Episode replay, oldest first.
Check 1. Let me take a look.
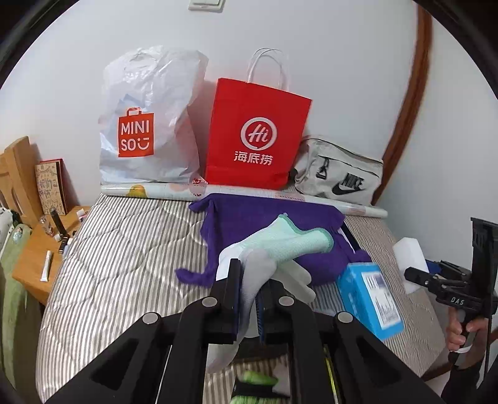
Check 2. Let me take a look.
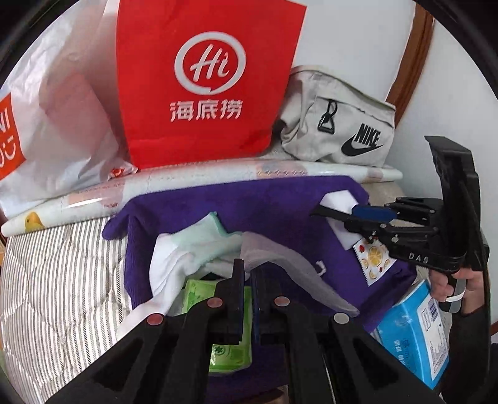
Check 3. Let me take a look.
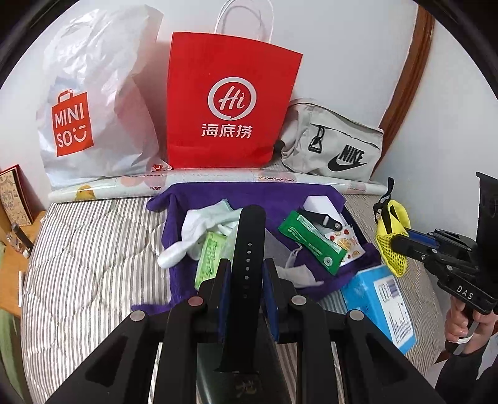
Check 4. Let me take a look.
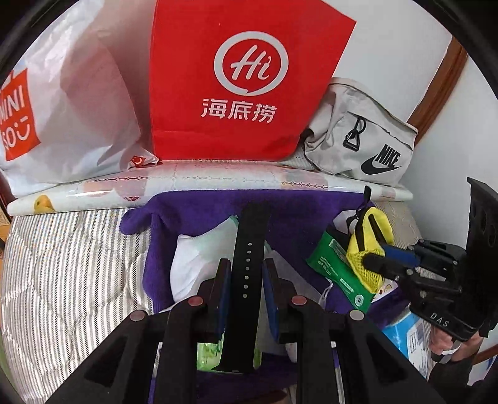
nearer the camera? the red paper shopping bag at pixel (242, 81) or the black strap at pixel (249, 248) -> black strap
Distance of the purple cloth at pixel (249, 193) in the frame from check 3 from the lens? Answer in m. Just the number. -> 0.335
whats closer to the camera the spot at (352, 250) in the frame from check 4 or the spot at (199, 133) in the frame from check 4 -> spot at (352, 250) in the frame from check 4
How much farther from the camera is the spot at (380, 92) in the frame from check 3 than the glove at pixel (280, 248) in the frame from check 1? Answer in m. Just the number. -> 0.305
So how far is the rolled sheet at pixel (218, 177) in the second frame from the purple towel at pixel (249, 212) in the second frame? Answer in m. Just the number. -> 0.056
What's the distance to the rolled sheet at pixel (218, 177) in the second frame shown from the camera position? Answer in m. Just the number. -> 0.221
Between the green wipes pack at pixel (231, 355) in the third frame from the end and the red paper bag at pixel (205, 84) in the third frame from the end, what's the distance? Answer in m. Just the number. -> 0.276
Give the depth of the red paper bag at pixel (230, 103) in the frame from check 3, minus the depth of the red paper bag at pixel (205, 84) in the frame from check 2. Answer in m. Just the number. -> 0.103
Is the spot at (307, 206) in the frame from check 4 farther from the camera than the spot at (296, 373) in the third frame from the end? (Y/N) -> Y.
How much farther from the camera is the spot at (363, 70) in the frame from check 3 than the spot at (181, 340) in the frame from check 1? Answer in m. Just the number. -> 0.316
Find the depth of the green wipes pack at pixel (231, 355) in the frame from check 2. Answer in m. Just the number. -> 0.112
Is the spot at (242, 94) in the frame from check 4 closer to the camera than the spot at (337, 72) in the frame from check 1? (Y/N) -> Y.
